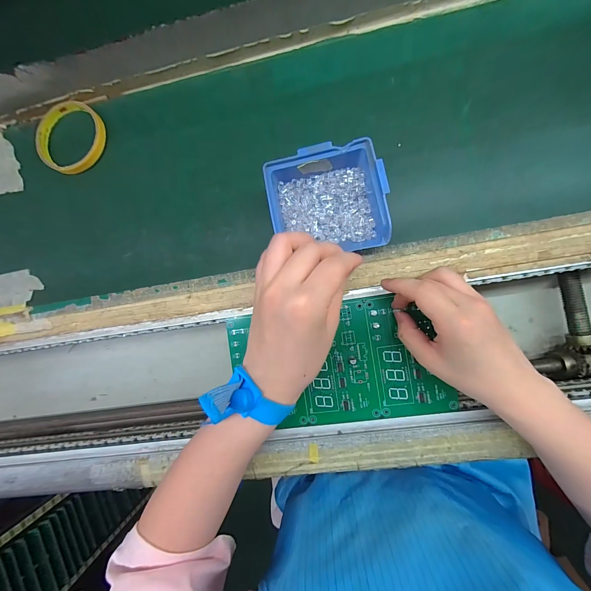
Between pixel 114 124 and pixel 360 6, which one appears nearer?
pixel 360 6

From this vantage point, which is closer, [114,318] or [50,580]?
[114,318]

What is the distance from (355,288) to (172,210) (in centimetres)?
22.4

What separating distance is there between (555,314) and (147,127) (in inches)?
22.02

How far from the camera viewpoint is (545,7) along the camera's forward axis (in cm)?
27.2

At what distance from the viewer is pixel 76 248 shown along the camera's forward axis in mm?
337

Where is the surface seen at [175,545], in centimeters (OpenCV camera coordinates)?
(-9.7, 20.1, 22.5)

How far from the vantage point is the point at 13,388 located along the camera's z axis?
0.504m

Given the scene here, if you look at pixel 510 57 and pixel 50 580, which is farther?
pixel 50 580

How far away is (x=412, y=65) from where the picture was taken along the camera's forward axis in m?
0.288

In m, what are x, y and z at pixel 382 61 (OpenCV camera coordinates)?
(0.091, -0.246, 0.293)

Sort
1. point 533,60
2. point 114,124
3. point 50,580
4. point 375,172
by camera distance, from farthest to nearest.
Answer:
point 50,580 > point 114,124 > point 533,60 > point 375,172

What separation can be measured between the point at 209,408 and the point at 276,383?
0.156 ft

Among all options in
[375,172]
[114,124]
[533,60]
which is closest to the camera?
[375,172]

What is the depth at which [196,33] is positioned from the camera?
0.278 m

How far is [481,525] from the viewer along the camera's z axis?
8.69 inches

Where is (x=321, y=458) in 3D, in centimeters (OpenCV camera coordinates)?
(2.7, 16.8, 28.8)

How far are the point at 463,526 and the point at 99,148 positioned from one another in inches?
20.45

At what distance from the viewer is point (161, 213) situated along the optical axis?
1.053 feet

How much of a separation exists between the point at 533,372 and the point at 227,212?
0.321m

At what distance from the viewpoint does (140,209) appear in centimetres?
32.4

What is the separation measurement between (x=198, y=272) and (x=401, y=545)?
11.89 inches

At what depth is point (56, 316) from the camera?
0.330 meters
